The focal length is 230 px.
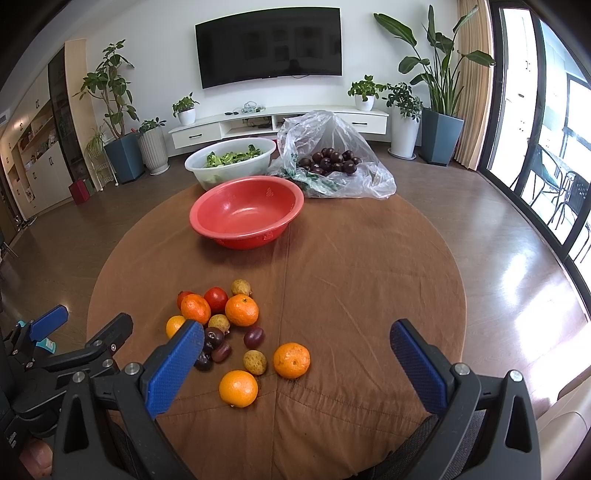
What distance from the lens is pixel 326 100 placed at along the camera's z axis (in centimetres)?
183.5

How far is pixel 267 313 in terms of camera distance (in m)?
0.277

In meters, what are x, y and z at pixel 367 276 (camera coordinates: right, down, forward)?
(0.101, 0.029, 0.311)

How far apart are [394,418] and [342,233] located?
295 millimetres

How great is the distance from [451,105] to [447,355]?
226.5 cm

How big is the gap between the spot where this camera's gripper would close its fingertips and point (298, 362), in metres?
0.102

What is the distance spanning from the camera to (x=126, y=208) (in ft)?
5.057

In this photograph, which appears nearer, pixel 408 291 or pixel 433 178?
pixel 408 291

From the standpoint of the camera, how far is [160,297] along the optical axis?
297 millimetres

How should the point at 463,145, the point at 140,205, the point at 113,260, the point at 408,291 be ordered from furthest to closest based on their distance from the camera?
the point at 463,145
the point at 140,205
the point at 113,260
the point at 408,291

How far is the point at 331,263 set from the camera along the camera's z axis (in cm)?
33.3

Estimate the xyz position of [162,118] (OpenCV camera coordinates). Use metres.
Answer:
(-1.409, -1.447, 1.740)

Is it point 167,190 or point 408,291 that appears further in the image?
point 167,190

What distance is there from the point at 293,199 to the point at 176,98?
7.564 ft

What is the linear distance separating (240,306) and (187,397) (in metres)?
0.128

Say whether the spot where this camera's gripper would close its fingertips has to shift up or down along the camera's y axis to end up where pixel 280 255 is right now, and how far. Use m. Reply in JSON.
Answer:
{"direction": "up", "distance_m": 0.038}

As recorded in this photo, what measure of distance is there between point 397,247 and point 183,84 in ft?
8.029

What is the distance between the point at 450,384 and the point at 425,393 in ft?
0.042

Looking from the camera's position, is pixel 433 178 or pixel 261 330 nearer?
pixel 261 330

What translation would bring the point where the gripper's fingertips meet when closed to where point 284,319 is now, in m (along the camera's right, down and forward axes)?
(-0.016, 0.042, 0.141)

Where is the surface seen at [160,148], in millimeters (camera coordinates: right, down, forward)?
(-1407, -1109, 1842)

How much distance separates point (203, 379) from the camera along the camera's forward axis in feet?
0.699

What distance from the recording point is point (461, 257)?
96.4 cm

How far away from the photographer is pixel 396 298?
281 mm

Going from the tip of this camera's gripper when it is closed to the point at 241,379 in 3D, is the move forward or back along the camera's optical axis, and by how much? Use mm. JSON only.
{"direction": "forward", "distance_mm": 61}

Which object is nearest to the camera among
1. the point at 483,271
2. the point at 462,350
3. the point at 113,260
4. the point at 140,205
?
the point at 462,350

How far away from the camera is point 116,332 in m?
0.117
